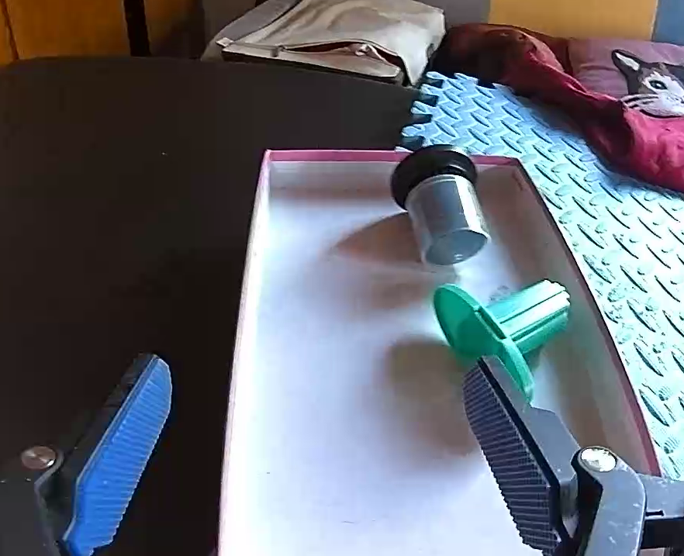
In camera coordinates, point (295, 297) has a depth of 27.1 centimetres.
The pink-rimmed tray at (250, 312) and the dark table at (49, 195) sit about 25.2 centimetres from each other.
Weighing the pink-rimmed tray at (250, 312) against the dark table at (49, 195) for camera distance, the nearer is the pink-rimmed tray.
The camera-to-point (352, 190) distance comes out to 33.3 centimetres.
